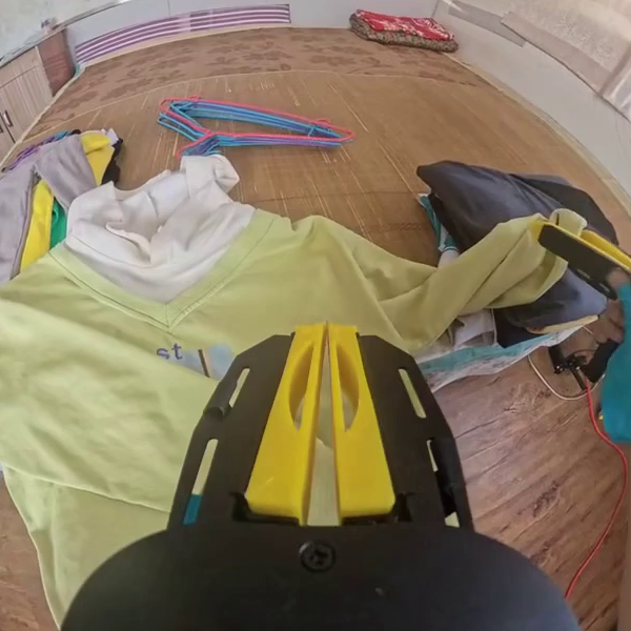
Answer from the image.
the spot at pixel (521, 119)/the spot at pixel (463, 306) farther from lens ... The spot at pixel (521, 119)
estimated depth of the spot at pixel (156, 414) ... 34 centimeters
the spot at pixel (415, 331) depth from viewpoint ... 40 centimeters
